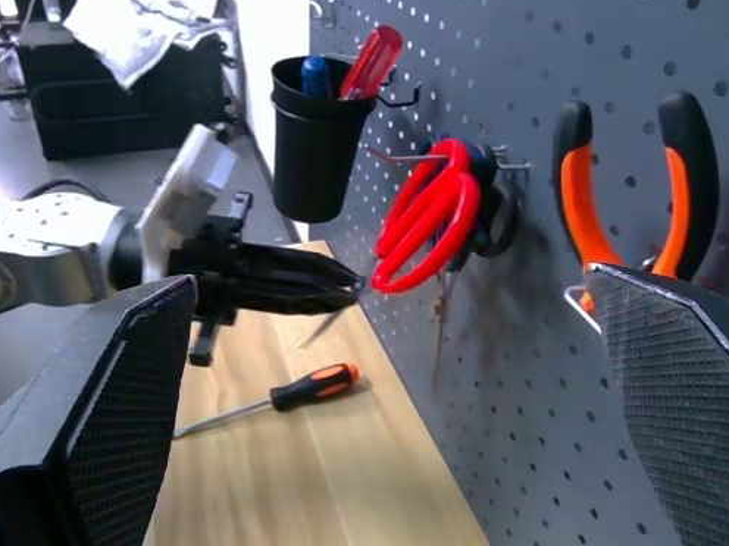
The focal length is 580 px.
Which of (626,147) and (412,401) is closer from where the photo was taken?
(626,147)

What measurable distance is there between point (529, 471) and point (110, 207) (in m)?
0.308

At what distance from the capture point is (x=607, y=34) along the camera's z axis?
0.764ft

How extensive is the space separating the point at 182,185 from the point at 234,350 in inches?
12.06

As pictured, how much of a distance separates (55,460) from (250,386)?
502 millimetres

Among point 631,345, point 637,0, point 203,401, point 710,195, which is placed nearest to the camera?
point 631,345

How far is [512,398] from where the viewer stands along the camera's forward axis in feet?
1.186

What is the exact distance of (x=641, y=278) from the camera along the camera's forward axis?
0.306 ft

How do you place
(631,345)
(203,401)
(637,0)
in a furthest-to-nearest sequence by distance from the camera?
1. (203,401)
2. (637,0)
3. (631,345)

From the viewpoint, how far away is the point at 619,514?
286mm

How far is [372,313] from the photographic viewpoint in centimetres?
61.6

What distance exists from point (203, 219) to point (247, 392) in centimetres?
25.1

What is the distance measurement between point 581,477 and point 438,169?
180 millimetres

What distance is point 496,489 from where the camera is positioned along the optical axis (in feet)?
1.332

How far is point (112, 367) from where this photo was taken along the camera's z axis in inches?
2.70

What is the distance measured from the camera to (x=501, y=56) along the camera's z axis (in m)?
0.303

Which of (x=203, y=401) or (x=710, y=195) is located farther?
(x=203, y=401)

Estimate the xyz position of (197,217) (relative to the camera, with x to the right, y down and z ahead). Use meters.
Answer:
(-0.096, -0.032, 0.328)

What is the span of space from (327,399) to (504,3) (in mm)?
371

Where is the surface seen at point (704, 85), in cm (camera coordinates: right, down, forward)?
(11.5, -6.4, 19.7)

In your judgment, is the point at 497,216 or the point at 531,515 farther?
the point at 531,515

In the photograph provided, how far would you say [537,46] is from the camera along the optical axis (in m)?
0.275

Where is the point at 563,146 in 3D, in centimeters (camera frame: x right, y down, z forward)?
(7.3, -4.7, 21.3)
